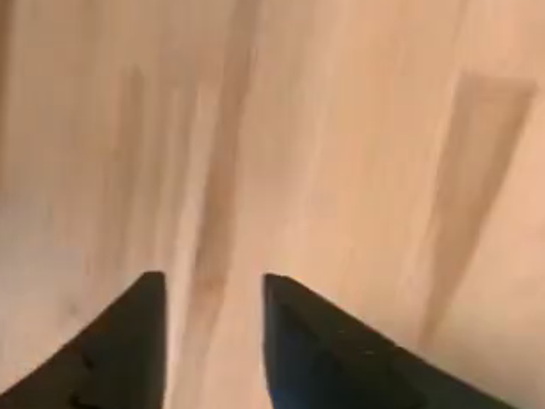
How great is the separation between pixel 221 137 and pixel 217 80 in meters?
0.02

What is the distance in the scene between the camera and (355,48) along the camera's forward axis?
0.24m

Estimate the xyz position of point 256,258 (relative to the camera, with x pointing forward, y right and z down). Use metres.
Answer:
(0.248, -0.008, 0.023)

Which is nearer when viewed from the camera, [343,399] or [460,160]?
[343,399]

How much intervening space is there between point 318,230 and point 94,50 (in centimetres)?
11.8

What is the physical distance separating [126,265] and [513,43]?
0.591 feet

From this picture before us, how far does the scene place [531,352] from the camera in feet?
0.89

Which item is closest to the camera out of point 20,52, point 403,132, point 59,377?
point 59,377

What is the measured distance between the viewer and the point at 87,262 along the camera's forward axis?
0.783ft

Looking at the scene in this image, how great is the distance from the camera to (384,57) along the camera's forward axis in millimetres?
240

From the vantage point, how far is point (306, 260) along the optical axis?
251 mm

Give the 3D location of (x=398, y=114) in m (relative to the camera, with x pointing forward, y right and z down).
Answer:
(0.244, 0.049, -0.036)

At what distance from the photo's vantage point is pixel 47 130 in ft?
0.74

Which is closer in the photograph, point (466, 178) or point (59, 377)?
point (59, 377)

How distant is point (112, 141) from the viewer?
0.758 feet

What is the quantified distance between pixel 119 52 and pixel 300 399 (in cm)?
18.0

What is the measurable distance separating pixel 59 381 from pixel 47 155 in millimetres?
187

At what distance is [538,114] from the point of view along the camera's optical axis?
0.826 ft

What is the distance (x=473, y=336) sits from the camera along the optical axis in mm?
266

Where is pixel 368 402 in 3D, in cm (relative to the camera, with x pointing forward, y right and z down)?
(6.5, 1.0, 2.1)

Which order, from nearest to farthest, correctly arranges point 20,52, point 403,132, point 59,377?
point 59,377
point 20,52
point 403,132

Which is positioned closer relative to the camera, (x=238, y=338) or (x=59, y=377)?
(x=59, y=377)
